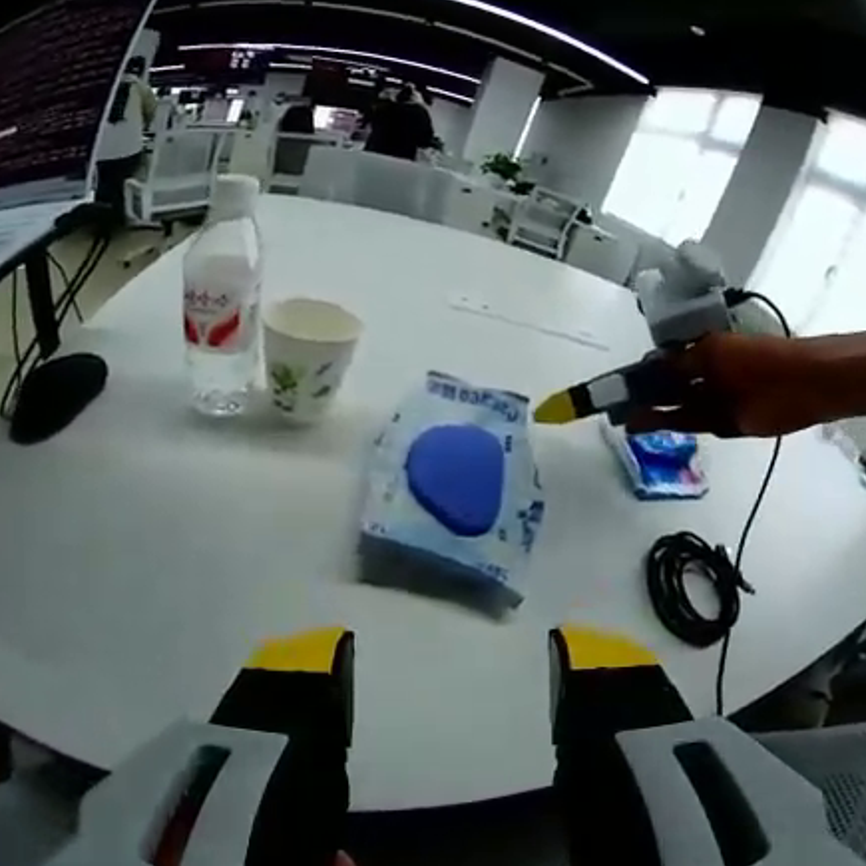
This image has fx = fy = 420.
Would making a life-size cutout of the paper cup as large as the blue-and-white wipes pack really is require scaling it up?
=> yes
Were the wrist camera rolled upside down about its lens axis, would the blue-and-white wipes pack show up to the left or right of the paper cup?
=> left
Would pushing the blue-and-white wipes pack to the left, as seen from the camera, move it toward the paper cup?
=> yes
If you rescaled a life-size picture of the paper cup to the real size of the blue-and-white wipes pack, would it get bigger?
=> yes
